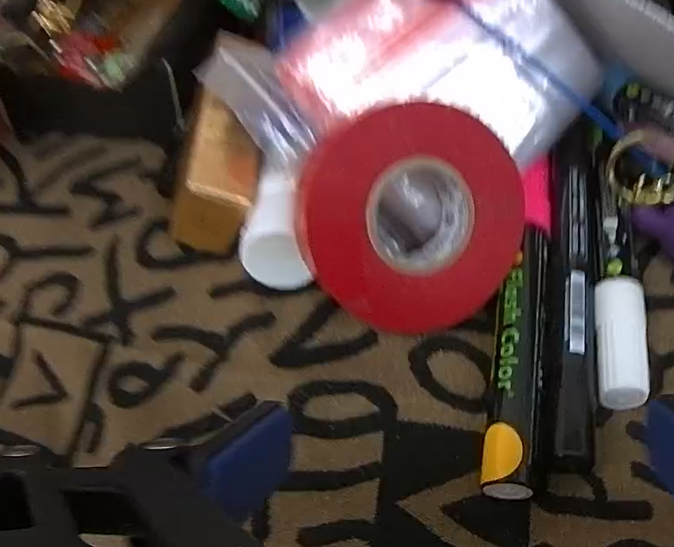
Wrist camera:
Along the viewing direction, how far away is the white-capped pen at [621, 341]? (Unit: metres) 0.198 metres.
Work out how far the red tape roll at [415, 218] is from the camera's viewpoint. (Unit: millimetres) I'd estimate 208 millimetres.
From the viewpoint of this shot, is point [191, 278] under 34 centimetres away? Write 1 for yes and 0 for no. 1
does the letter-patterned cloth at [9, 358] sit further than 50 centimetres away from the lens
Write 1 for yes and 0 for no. 0
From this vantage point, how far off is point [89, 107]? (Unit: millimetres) It's about 276 millimetres away.
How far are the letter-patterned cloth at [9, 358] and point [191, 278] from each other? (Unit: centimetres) Estimated: 7.9 centimetres.
